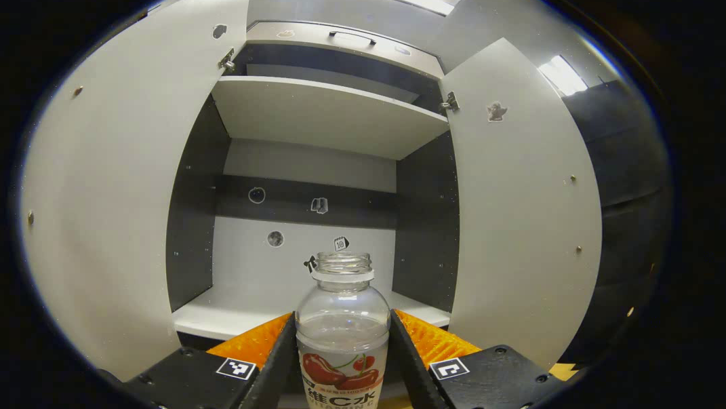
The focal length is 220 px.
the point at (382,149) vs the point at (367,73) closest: the point at (367,73)
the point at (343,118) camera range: 41.1cm
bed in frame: false
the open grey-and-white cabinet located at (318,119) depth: 41.6cm
